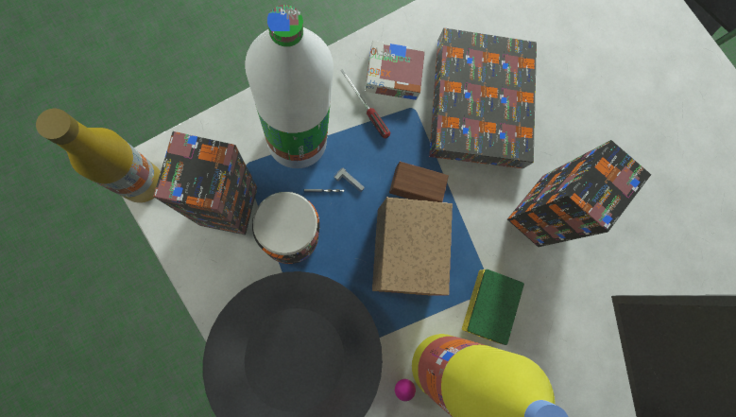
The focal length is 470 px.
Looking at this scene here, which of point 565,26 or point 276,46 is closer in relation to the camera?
point 276,46

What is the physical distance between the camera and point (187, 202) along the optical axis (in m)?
0.469

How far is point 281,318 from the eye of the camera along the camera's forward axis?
2.125 feet

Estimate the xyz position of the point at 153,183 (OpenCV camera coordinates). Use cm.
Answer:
(-28.8, -3.3, 63.2)

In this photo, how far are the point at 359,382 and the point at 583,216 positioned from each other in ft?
1.168

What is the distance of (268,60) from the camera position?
43.0 cm

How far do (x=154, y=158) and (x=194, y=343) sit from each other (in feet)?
2.952

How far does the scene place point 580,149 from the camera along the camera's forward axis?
2.463 feet

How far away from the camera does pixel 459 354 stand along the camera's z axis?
19.96 inches

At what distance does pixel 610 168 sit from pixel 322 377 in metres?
0.452

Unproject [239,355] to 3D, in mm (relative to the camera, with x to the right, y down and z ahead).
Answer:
(-172, 196, 631)

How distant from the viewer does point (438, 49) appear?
73.8 cm

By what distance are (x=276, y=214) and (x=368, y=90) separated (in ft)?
0.892

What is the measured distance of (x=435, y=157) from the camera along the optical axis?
71.9 centimetres

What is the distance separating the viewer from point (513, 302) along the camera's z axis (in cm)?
66.2

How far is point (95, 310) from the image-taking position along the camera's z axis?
4.564ft

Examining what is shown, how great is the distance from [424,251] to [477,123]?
0.737 feet

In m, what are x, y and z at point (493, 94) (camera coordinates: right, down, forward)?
(0.190, -0.172, 0.710)

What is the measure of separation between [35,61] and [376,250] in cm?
146.5

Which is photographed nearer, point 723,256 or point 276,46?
point 276,46
